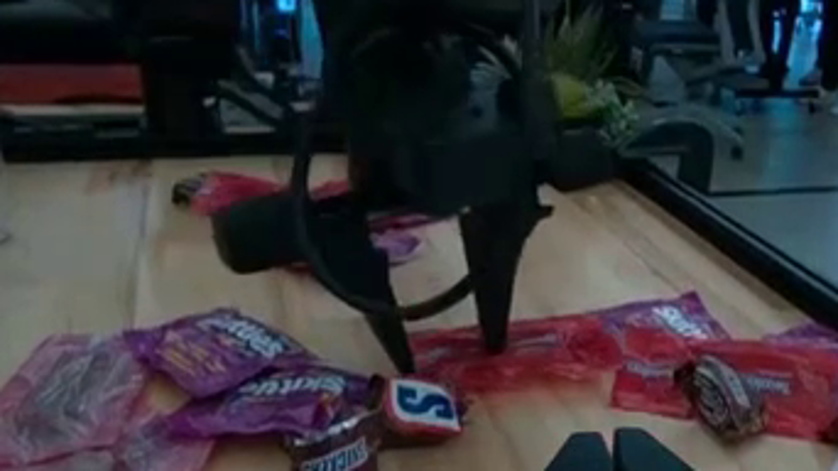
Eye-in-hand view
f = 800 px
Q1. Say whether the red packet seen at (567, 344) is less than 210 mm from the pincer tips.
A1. nope

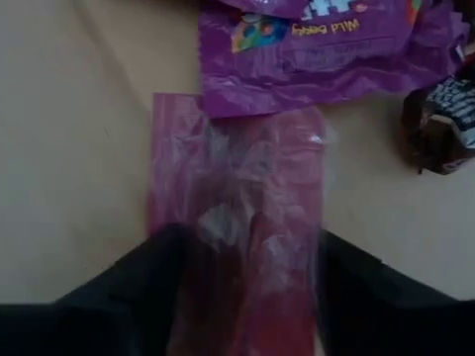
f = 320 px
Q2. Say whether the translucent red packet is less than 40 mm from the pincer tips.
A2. yep

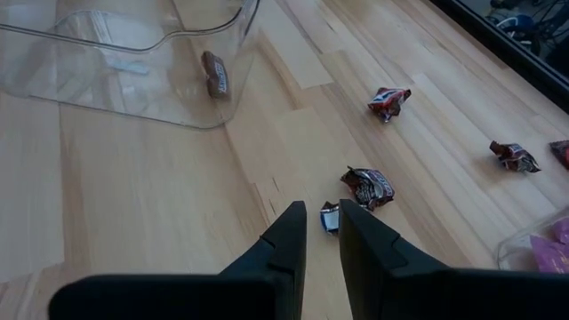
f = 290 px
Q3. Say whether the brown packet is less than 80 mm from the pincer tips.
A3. nope

